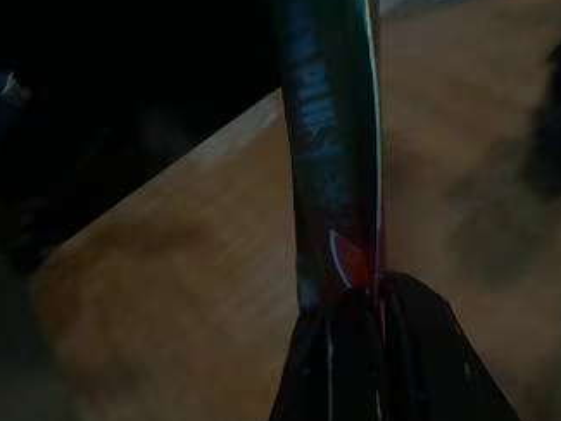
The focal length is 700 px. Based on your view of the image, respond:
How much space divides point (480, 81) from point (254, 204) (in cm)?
12.7

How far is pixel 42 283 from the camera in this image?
13.76 inches

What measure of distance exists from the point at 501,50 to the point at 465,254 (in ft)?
0.471

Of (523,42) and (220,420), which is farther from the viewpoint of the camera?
(523,42)

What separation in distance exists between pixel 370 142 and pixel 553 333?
0.147 m

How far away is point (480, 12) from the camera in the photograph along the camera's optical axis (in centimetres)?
39.0

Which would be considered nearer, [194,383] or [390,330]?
[390,330]

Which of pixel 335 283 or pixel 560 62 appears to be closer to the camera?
pixel 335 283

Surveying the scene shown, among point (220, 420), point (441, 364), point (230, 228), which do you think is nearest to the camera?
point (441, 364)

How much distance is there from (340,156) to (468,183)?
193 millimetres

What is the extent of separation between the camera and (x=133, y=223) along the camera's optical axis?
1.167ft

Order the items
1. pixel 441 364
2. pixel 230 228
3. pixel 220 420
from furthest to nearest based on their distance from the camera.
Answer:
pixel 230 228
pixel 220 420
pixel 441 364

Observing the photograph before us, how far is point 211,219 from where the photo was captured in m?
0.333

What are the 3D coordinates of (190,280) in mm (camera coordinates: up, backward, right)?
(-30, -306, -38)

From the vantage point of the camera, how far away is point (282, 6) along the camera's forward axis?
115 millimetres

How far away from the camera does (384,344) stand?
92 millimetres

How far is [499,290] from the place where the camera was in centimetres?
24.2

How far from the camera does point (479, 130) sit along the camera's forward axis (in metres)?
0.312

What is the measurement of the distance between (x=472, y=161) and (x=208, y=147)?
0.495 feet

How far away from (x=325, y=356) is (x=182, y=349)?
198 millimetres

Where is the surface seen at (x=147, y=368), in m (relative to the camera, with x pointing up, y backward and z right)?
(-0.062, -0.278, -0.052)

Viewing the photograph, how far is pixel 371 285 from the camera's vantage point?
105 mm

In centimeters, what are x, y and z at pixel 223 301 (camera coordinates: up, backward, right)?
(-3.7, -28.9, -2.3)
